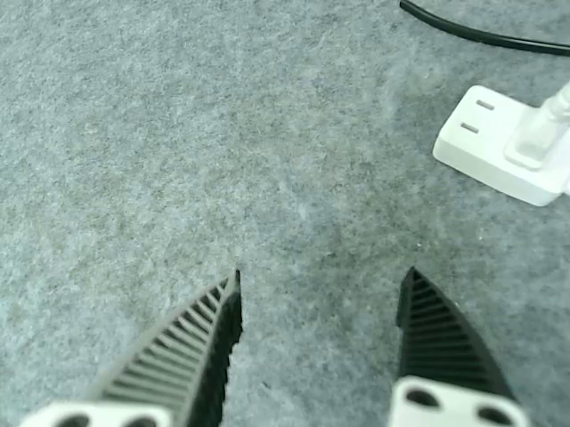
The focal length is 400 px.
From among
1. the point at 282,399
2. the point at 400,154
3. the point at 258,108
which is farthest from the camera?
the point at 258,108

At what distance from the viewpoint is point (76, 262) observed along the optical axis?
0.212 m

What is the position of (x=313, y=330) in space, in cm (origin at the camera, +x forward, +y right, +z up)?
(17.0, 1.3, -4.9)

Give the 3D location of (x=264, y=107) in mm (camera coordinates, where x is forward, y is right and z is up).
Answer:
(215, -10, 57)

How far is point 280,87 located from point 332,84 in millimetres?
28

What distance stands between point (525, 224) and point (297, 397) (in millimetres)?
116

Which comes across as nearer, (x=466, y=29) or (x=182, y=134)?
(x=466, y=29)

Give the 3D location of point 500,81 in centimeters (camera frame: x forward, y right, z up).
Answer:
(18.6, 10.0, 6.1)

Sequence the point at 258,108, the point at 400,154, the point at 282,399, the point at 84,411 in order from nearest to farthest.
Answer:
the point at 84,411, the point at 282,399, the point at 400,154, the point at 258,108

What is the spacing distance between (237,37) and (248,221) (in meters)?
0.115

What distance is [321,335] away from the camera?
16.9cm

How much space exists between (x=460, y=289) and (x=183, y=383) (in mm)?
120

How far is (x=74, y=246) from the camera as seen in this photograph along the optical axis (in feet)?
0.708

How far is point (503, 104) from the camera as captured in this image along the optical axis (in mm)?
159

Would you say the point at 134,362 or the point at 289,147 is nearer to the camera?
the point at 134,362

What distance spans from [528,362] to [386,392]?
0.172 feet

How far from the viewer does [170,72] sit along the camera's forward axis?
0.241m

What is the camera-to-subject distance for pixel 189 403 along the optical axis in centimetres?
7.7

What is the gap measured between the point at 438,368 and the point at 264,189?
0.424 ft

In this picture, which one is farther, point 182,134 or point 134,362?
point 182,134

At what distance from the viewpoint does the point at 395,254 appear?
172 millimetres

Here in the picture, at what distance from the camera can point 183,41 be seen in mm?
246

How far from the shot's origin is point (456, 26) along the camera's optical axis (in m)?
0.197
